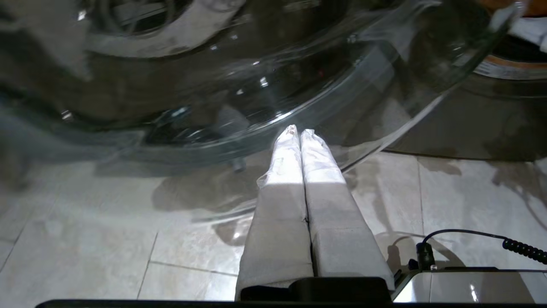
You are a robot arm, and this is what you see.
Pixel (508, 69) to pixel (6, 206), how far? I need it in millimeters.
approx 1298 millimeters
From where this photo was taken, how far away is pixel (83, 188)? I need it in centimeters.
The depth is 81.0 centimeters.
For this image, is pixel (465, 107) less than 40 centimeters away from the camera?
Nope.
